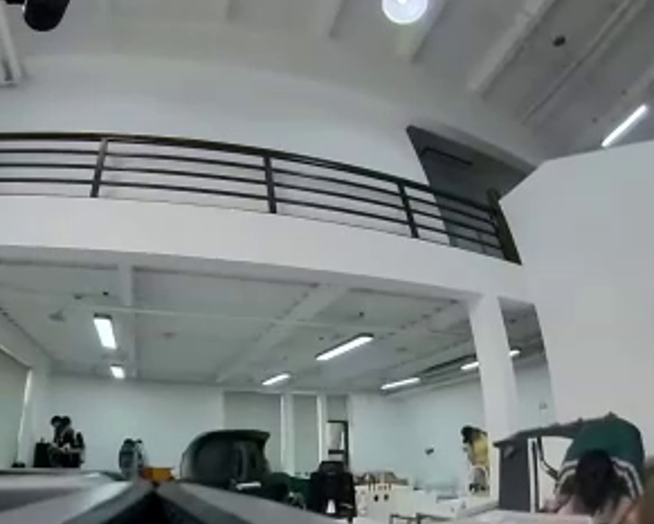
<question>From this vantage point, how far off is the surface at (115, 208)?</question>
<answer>212cm</answer>
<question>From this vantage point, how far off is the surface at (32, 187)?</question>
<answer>199cm</answer>
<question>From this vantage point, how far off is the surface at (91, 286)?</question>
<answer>250cm</answer>
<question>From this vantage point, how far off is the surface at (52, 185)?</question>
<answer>207cm</answer>
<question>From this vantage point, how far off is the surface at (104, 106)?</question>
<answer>265cm</answer>
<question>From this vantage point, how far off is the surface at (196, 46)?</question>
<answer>337cm</answer>
